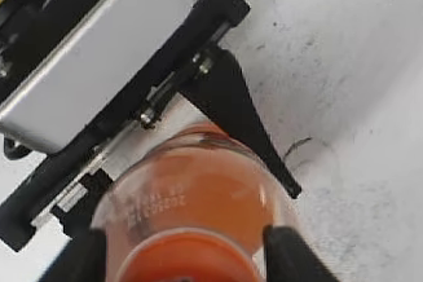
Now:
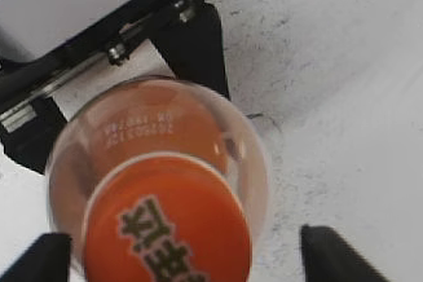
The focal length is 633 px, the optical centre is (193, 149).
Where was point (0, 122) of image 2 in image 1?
[56, 203]
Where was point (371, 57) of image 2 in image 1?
[407, 55]
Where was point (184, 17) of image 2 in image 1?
[204, 68]
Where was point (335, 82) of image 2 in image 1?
[377, 88]
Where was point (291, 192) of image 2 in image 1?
[359, 207]
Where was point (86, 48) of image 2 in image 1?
[116, 120]
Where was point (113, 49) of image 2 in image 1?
[143, 115]
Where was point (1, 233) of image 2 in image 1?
out of view
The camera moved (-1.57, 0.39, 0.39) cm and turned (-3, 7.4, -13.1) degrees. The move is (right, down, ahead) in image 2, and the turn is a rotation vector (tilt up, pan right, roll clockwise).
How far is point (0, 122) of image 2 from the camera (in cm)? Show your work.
In image 1: (56, 203)
Lens distortion: small
Corrected for the turn = (56, 203) rotated by (3, -7.4, 13.1) degrees = (-37, 128)
Parallax in x = -37 - 0 = -37 px
Pixels from centre = -37 - 193 = -230 px
Depth = (focal length * move right - pixels from centre * move ahead) / parallax = (633 * (-1.57) - (-230) * 0.39) / (-37) = (-993.81 - (-89.7)) / (-37) = -904.11 / (-37) = 24.4 cm
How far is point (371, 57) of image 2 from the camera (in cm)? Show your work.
In image 1: (407, 55)
Lens distortion: small
Corrected for the turn = (407, 55) rotated by (3, -7.4, 13.1) degrees = (340, 66)
Parallax in x = 340 - 371 = -31 px
Pixels from centre = 340 - 193 = 147 px
Depth = (focal length * move right - pixels from centre * move ahead) / parallax = (633 * (-1.57) - 147 * 0.39) / (-31) = (-993.81 - 57.33) / (-31) = -1051.14 / (-31) = 33.9 cm
